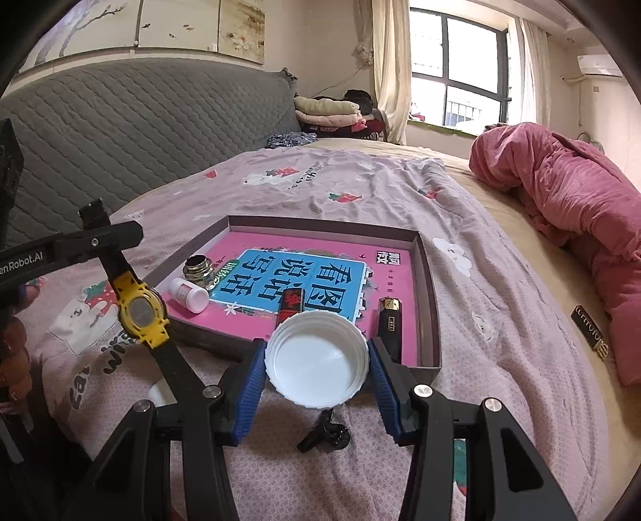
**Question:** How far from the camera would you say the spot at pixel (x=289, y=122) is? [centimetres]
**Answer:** It's about 149.2 centimetres away.

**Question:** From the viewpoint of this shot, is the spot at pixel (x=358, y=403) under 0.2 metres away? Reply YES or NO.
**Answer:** YES.

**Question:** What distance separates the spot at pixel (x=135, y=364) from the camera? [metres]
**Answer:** I'd estimate 0.182 metres.

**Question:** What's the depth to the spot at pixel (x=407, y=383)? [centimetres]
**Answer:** 8.2 centimetres from the camera.

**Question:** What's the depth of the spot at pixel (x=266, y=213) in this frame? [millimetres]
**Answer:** It's 460 millimetres away.

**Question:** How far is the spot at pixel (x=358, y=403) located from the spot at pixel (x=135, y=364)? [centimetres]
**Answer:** Roughly 21.1 centimetres in a straight line.

